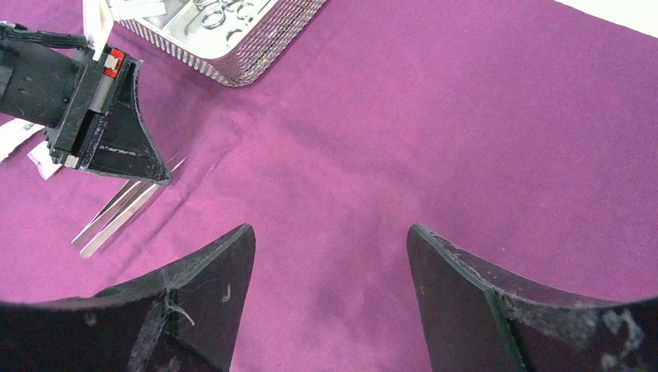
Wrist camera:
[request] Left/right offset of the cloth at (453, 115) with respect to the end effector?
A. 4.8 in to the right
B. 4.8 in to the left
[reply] A
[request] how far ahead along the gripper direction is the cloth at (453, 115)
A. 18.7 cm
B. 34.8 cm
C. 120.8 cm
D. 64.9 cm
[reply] A
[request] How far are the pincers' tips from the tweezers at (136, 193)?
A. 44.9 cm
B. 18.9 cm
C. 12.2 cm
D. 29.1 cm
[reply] D
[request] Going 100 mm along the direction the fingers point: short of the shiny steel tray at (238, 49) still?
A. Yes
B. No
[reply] A
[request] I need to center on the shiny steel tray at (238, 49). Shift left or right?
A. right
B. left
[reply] B
